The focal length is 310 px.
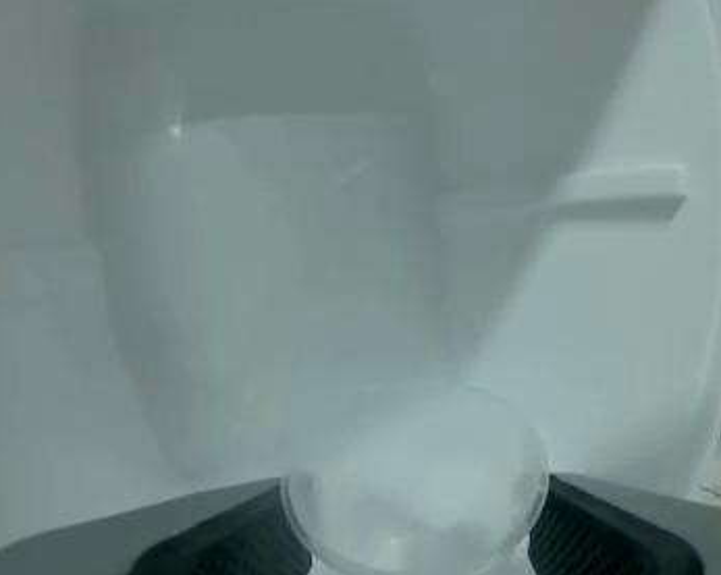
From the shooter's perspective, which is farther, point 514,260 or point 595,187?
point 514,260

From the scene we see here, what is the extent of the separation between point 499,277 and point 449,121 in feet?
0.32

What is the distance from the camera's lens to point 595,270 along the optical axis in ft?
0.35

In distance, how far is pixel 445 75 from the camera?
0.550ft

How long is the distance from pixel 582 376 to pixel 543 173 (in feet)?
0.32

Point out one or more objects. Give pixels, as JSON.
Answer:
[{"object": "clear plastic cup", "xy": [412, 499]}]

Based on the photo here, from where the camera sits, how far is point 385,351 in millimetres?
194

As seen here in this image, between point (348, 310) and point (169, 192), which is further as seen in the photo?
point (348, 310)

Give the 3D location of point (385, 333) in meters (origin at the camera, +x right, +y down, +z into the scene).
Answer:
(0.015, 0.028, 0.192)

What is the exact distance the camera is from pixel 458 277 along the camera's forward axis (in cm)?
18.7

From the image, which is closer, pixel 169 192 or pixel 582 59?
pixel 582 59

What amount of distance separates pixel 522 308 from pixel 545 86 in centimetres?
10.8

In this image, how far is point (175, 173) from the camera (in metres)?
0.14

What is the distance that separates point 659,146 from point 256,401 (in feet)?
0.72

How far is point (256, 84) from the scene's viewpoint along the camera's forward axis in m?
0.15

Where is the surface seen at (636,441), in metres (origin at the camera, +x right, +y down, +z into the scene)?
(0.119, 0.066, 0.093)

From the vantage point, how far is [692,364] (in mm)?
73

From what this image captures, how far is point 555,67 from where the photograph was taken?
0.350 ft
